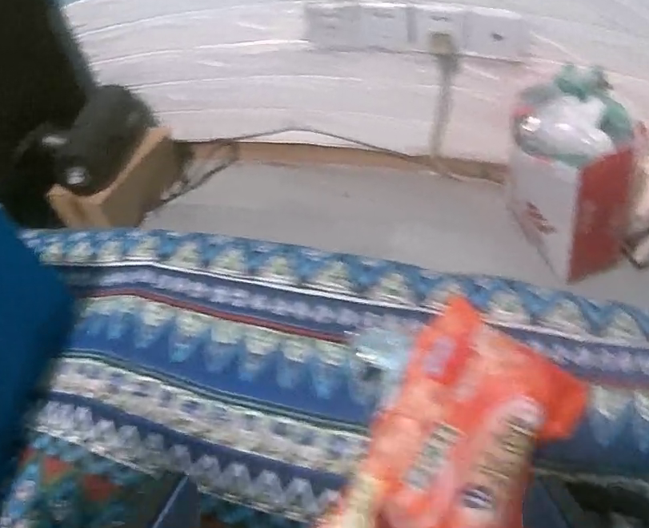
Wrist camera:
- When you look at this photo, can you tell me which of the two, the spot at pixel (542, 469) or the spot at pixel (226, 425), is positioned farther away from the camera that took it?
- The spot at pixel (226, 425).
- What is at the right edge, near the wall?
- It is a red and white box with plastic bags in its top.
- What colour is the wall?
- The wall is white.
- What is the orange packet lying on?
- The orange packet is lying on a patterned fabric surface.
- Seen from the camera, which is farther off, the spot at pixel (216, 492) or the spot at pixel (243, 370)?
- The spot at pixel (243, 370) is the farther one.
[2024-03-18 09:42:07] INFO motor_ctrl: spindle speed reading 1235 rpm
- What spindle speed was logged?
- The logged spindle speed was 1235 rpm.
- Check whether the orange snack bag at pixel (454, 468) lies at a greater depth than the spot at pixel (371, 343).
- no
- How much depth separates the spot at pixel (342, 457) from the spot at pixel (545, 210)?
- Approximately 0.37 metres.
